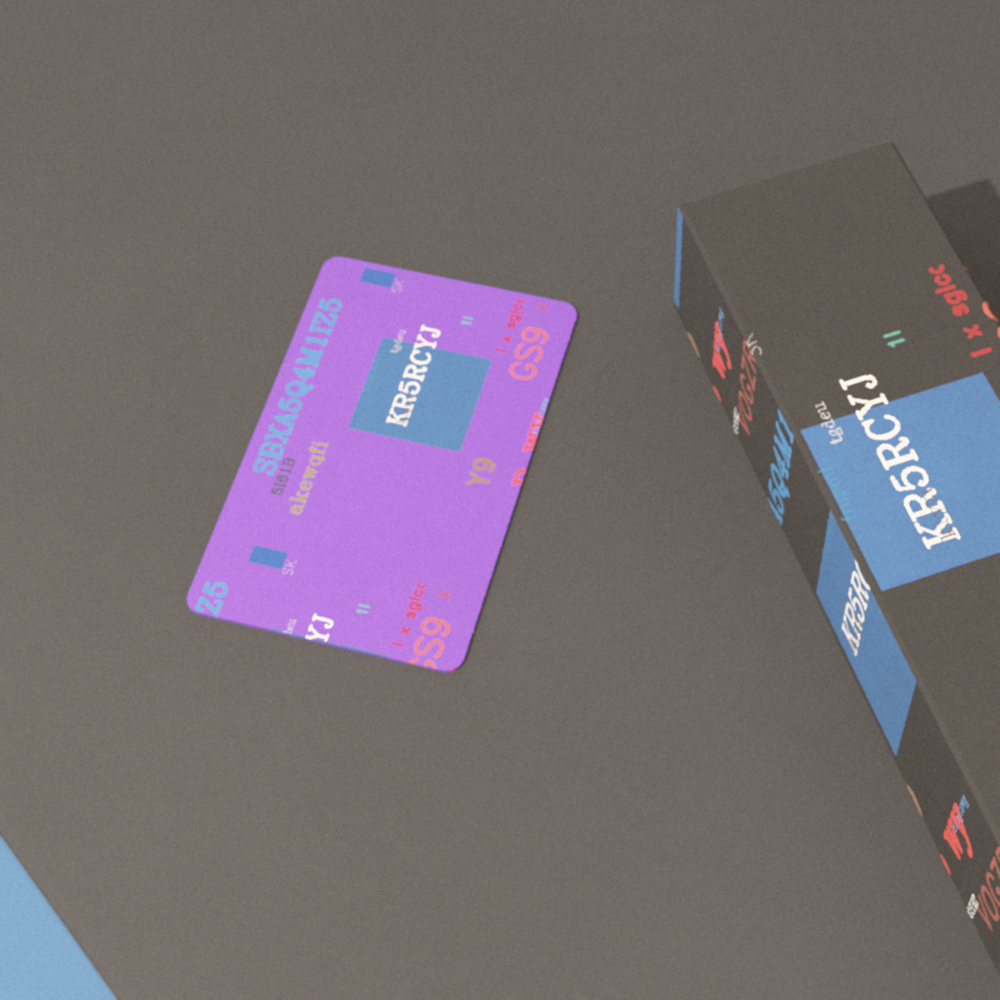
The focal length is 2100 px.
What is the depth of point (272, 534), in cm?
40.0
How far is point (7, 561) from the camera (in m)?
0.400
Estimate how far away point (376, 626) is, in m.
0.388
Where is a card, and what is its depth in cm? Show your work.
Location: (386, 464)
Opposite edges: (260, 418), (515, 502)
Size in the image = √((515 - 260)² + (502 - 418)²) = 268 px
True size ≈ 5.4 cm
Depth = focal length × true size / size in the image = 2100 × 5.4 / 268 = 42.3 cm
